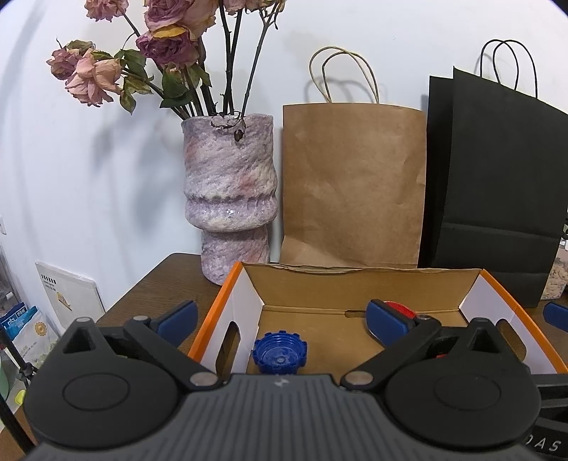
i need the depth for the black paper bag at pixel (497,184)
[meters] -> Maybe 0.254 meters.
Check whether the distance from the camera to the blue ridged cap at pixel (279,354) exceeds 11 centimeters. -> Yes.
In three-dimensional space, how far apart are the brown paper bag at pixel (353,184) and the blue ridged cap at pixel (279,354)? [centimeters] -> Around 22.8 centimeters, point to point.
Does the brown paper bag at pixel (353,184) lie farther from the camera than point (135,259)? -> No.
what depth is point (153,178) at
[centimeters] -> Its depth is about 46.5 centimeters.
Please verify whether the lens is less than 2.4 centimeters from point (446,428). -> No.
